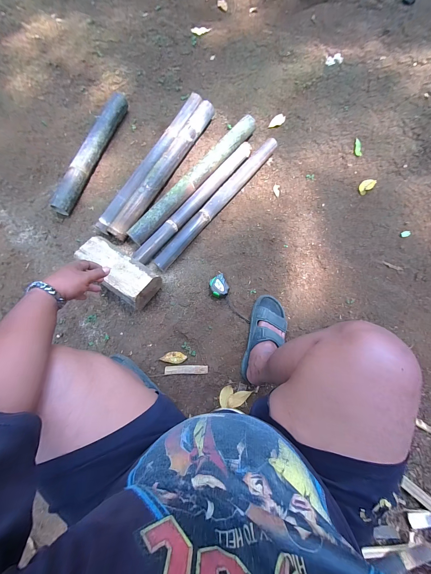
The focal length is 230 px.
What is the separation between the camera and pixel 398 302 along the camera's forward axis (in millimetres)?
814

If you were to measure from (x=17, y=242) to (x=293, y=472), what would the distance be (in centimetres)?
116.3

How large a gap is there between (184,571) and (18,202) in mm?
1279

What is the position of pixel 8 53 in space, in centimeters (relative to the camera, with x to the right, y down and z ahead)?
(-104.8, -118.2, 113.9)

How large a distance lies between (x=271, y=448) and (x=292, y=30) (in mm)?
1743

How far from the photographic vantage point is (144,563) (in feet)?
0.48

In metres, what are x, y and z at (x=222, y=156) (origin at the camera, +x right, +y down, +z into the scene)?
(0.028, -0.523, 0.904)

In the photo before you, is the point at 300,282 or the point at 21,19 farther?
the point at 21,19

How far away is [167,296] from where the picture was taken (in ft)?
2.73

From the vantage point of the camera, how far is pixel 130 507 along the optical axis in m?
0.18

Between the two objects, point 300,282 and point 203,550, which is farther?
point 300,282

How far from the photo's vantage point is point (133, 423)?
14.49 inches

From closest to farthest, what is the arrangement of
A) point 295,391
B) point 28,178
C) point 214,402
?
point 295,391, point 214,402, point 28,178

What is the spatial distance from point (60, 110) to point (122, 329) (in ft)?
3.60

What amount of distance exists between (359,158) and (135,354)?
1.20 m

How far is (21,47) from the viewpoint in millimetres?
1131

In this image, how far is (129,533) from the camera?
160 millimetres

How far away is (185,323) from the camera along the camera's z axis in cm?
80.2

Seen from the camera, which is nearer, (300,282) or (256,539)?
(256,539)

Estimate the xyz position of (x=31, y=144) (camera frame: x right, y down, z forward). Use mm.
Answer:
(-830, -643, 1016)

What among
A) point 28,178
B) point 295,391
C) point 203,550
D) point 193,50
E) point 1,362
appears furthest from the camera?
point 193,50

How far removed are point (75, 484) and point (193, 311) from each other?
544mm

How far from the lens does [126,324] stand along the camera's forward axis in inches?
31.96
